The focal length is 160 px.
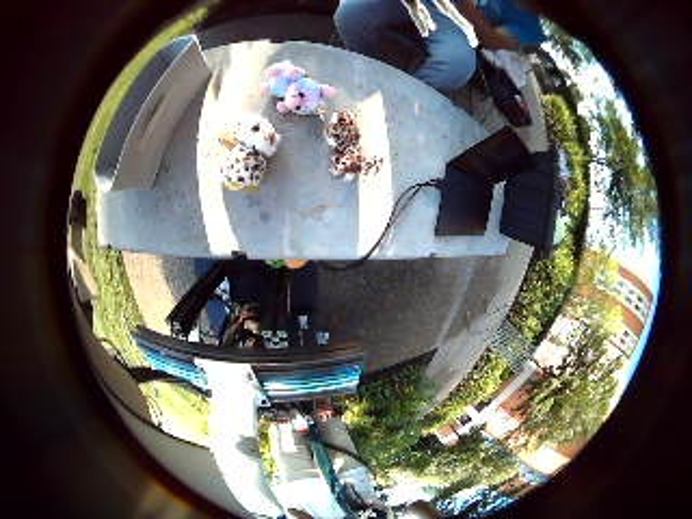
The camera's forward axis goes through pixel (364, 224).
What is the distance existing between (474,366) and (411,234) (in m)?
5.521

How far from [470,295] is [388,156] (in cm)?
202.5

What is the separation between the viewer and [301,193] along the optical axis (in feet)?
1.150

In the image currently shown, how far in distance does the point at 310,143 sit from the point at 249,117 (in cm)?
15.7

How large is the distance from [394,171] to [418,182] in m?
0.087

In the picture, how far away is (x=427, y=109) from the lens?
1.296 feet

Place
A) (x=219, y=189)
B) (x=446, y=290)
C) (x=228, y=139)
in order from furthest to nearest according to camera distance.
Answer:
(x=446, y=290) > (x=219, y=189) > (x=228, y=139)

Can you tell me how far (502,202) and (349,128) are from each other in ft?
2.814

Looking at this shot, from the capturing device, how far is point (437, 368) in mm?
2091

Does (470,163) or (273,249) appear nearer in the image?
(273,249)

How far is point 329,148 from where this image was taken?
0.341 meters

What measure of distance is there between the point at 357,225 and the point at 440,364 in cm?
292.8

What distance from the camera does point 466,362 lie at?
265.9 cm

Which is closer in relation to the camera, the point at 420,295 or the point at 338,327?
the point at 338,327

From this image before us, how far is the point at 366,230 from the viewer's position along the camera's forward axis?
43.6cm

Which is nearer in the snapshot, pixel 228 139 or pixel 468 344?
pixel 228 139

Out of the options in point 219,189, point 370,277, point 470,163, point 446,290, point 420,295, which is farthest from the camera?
point 446,290

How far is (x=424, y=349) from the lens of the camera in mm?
1670

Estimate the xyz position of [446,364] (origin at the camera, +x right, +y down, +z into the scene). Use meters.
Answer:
(1.508, 2.168, 2.174)

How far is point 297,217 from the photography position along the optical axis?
363 millimetres

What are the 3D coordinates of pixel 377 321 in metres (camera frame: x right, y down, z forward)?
(0.138, 0.658, 1.241)

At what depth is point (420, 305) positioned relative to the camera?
54.25 inches

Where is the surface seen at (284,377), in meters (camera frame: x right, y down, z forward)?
(-0.152, 0.274, 0.242)
